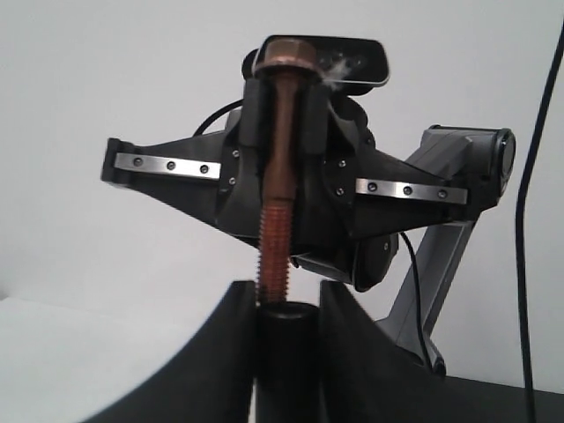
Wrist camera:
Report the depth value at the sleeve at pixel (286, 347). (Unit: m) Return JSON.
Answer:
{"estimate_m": 0.103}
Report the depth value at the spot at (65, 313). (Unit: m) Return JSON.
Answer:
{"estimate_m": 0.856}
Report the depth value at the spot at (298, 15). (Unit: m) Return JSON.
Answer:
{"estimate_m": 0.745}
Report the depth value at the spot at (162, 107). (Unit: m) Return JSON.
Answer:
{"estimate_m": 0.786}
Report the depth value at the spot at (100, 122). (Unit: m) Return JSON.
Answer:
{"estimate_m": 0.803}
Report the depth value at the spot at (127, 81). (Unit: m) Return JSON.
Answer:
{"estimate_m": 0.790}
